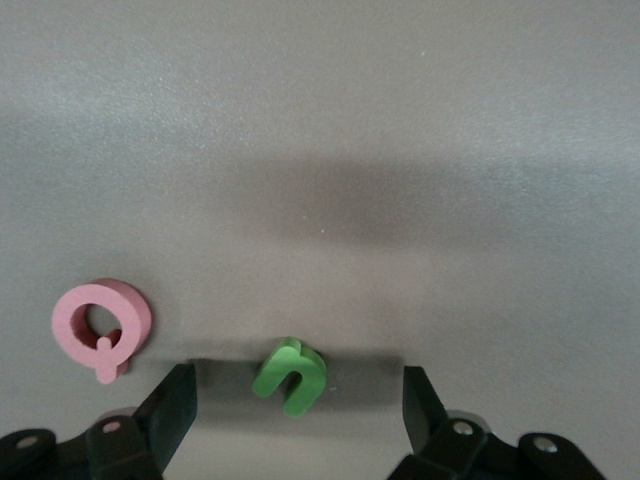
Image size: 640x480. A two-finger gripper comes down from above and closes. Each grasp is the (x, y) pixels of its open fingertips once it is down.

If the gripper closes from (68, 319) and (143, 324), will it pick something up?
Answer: No

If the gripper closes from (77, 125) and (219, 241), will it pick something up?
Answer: No

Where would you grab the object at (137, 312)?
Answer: [[66, 384], [146, 256]]

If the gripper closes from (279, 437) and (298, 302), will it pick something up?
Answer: Yes

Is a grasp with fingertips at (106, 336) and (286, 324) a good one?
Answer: No

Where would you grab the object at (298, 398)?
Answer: [[243, 339], [338, 404]]

